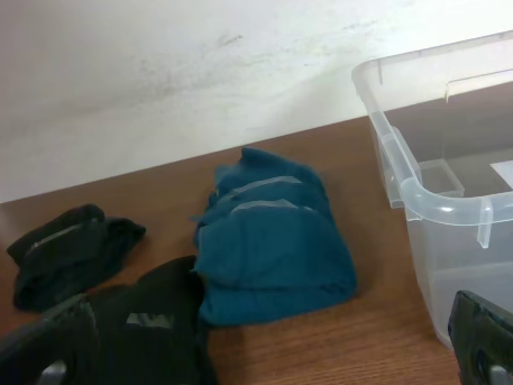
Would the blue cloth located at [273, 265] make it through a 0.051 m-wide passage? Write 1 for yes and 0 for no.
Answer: 0
